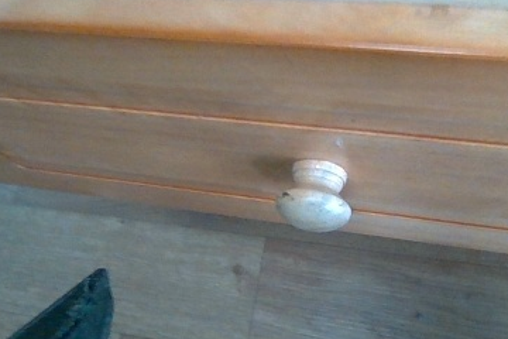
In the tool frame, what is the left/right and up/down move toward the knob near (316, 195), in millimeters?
It's 3 millimeters right and 28 millimeters down.
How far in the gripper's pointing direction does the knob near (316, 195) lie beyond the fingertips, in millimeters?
70 millimeters ahead.
